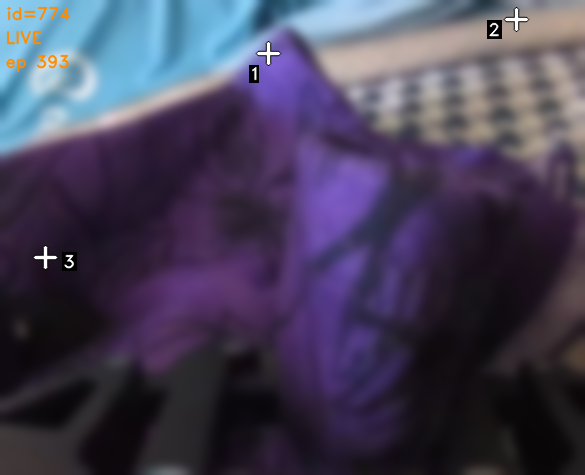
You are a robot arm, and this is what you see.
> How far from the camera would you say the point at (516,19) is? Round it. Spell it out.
Twenty-nine centimetres.
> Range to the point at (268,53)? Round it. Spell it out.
Twenty-one centimetres.
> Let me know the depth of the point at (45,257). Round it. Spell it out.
Nineteen centimetres.
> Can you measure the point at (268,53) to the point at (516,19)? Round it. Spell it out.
Seventeen centimetres.
